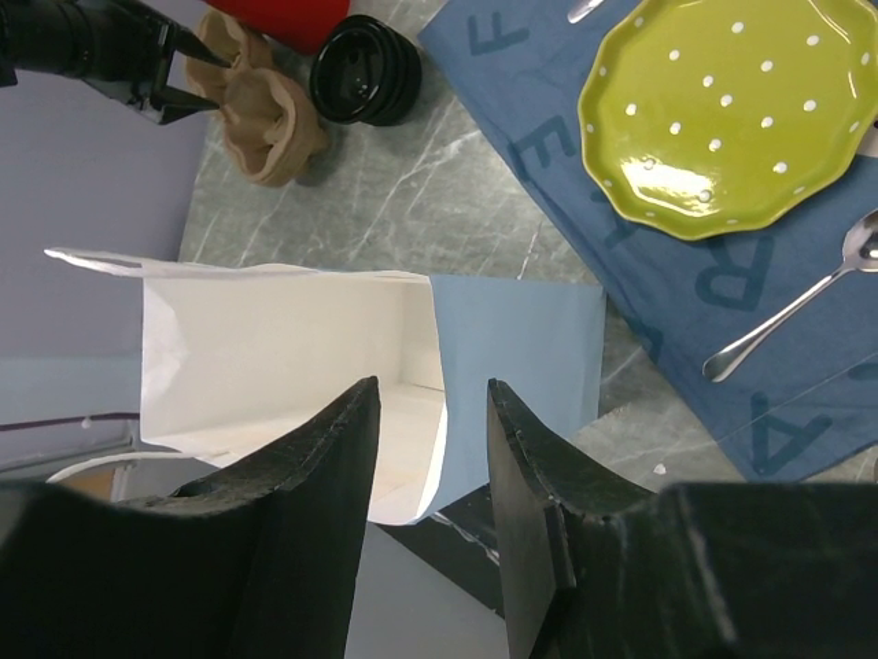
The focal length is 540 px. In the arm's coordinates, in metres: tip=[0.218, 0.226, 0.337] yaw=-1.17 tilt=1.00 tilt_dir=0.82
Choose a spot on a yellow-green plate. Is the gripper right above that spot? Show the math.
Yellow-green plate: at (727, 109)
Spot straight below the gripper: (669, 351)
Gap right in the image: about 0.044 m
Gap up in the image: about 0.177 m
Image right, in the arm's axes = (cos(yaw), sin(yaw)) = (cos(-1.17), sin(-1.17)) = (0.390, -0.921)
Image up, in the arm's axes = (-sin(yaw), cos(yaw)) = (0.921, 0.390)
Move = gap right * image right + gap up * image up = 0.044 * (0.390, -0.921) + 0.177 * (0.921, 0.390) = (0.180, 0.029) m
Target = tip + move = (0.218, 0.226) + (0.180, 0.029) = (0.398, 0.255) m
Distance to move = sqrt(0.180^2 + 0.029^2) = 0.182 m
Lined up (within 0.02 m)? 0.182 >= 0.02, so no
